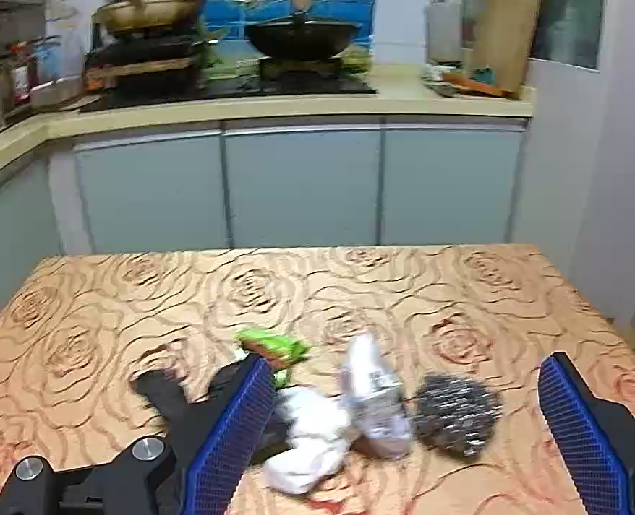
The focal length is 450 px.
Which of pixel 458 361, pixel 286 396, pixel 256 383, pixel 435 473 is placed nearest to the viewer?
pixel 256 383

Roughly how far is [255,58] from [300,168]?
612 millimetres

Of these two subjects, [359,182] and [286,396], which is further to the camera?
[359,182]

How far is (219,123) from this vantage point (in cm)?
92.7

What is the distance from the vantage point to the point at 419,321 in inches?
15.70

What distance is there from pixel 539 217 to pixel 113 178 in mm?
1027

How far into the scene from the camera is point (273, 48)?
41.20 inches

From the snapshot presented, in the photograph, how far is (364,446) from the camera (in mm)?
278

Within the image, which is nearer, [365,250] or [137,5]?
[365,250]

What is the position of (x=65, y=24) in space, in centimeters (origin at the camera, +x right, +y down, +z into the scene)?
(-88.9, -75.0, 117.3)

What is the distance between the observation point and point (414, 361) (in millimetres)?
351

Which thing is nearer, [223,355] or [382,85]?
[223,355]

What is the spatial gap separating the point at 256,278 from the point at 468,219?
2.603 feet

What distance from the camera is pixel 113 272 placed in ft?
1.603

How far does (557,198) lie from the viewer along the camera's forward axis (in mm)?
926

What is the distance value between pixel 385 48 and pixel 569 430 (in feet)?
4.972

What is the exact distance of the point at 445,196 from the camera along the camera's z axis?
1.070 meters

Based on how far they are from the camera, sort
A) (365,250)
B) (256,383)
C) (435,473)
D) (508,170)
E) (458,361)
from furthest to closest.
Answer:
1. (508,170)
2. (365,250)
3. (458,361)
4. (435,473)
5. (256,383)

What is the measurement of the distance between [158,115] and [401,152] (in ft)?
1.844

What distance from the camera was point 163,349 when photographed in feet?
1.220

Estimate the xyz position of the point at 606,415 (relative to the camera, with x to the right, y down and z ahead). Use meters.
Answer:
(0.060, 0.035, 0.076)

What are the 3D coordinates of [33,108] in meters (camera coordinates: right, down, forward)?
(-0.838, -0.406, 1.039)

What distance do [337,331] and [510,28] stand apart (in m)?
0.991
